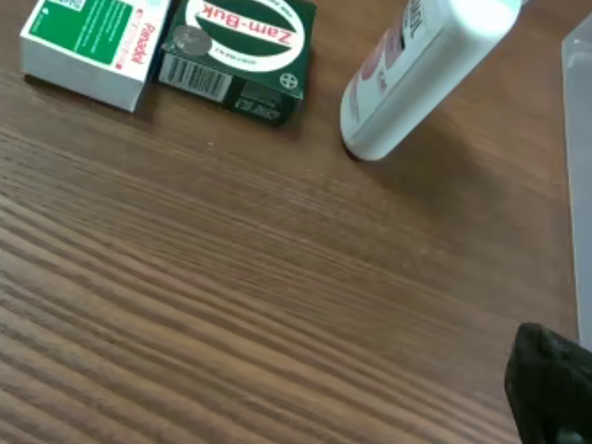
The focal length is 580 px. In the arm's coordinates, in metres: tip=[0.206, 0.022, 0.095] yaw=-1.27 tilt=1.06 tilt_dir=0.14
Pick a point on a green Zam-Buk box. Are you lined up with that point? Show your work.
Green Zam-Buk box: pixel (238, 43)
Going straight down, the gripper lands at: (125, 436)
Offset right in the picture ≈ 0.028 m
Offset up in the picture ≈ 0.156 m
Picture right, in the arm's axes = (cos(yaw), sin(yaw)) = (cos(-1.27), sin(-1.27)) = (0.296, -0.955)
Picture up, in the arm's axes = (-sin(yaw), cos(yaw)) = (0.955, 0.296)
Move = offset right × picture right + offset up × picture up = 0.028 × (0.296, -0.955) + 0.156 × (0.955, 0.296) = (0.157, 0.019) m
New position = tip + move = (0.206, 0.022) + (0.157, 0.019) = (0.363, 0.041) m
Distance to move = √(0.157² + 0.019²) = 0.158 m
Lined up (within 0.02 m)? 0.158 ≥ 0.02, so no
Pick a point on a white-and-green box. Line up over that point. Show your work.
White-and-green box: pixel (95, 24)
Going straight down, the gripper lands at: (125, 436)
Offset right in the picture ≈ -0.033 m
Offset up in the picture ≈ 0.147 m
Picture right, in the arm's axes = (cos(yaw), sin(yaw)) = (cos(-1.27), sin(-1.27)) = (0.296, -0.955)
Picture up, in the arm's axes = (-sin(yaw), cos(yaw)) = (0.955, 0.296)
Move = offset right × picture right + offset up × picture up = -0.033 × (0.296, -0.955) + 0.147 × (0.955, 0.296) = (0.131, 0.075) m
New position = tip + move = (0.206, 0.022) + (0.131, 0.075) = (0.337, 0.097) m
Distance to move = √(0.131² + 0.075²) = 0.151 m
Lined up to begin with (within 0.02 m)? 0.151 ≥ 0.02, so no
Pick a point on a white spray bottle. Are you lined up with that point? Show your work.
White spray bottle: pixel (464, 8)
Going straight down, the gripper lands at: (125, 436)
Offset right in the picture ≈ 0.089 m
Offset up in the picture ≈ 0.127 m
Picture right, in the arm's axes = (cos(yaw), sin(yaw)) = (cos(-1.27), sin(-1.27)) = (0.296, -0.955)
Picture up, in the arm's axes = (-sin(yaw), cos(yaw)) = (0.955, 0.296)
Move = offset right × picture right + offset up × picture up = 0.089 × (0.296, -0.955) + 0.127 × (0.955, 0.296) = (0.148, -0.047) m
New position = tip + move = (0.206, 0.022) + (0.148, -0.047) = (0.354, -0.025) m
Distance to move = √(0.148² + (-0.047)²) = 0.155 m
Lined up (within 0.02 m)? 0.155 ≥ 0.02, so no
